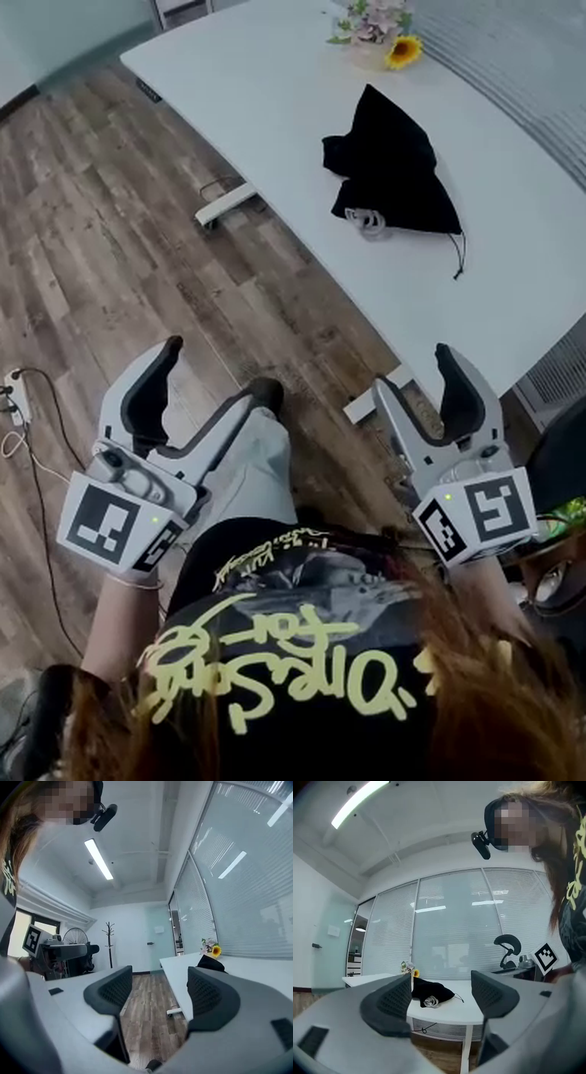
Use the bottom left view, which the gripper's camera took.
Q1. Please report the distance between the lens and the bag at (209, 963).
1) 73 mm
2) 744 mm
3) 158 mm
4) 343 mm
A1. 4

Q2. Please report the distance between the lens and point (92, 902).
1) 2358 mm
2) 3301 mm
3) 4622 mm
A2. 2

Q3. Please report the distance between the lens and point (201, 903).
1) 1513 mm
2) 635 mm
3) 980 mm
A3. 3

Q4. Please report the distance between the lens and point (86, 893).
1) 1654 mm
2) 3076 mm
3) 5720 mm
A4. 2

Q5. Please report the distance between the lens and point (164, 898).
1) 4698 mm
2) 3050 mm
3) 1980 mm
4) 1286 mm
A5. 2

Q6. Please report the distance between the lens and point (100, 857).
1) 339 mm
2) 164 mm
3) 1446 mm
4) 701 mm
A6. 3

